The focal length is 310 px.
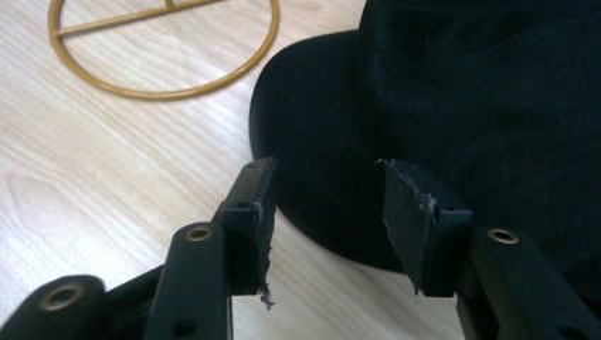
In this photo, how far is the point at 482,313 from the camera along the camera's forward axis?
6.4 centimetres

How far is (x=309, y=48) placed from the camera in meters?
0.197

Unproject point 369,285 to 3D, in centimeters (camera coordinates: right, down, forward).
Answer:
(3.8, 6.3, 16.7)

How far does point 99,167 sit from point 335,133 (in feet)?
0.449

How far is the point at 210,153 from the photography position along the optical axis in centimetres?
18.7

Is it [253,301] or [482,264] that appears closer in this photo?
[482,264]

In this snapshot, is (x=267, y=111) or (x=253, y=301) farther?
(x=267, y=111)

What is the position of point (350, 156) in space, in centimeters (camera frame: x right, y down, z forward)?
(2.8, -0.7, 17.0)

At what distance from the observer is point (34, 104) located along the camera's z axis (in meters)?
0.188

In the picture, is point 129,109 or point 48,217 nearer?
point 48,217

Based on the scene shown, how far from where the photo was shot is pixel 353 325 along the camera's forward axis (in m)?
0.159

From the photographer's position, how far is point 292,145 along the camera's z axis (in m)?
0.175

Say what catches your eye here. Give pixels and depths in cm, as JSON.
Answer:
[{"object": "brim", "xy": [312, 142], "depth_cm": 17.5}]

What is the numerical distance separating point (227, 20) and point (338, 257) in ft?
0.611

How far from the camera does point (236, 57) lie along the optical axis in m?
0.217

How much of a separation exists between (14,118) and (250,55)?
148 mm

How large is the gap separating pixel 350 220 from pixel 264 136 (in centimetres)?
6.7

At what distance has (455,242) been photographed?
0.235 ft
